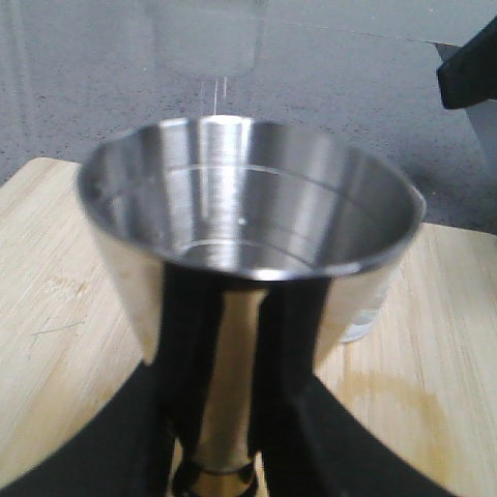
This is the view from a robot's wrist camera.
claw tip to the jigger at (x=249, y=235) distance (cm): 3.8
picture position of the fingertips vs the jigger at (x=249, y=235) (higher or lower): lower
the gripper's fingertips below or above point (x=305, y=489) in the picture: above
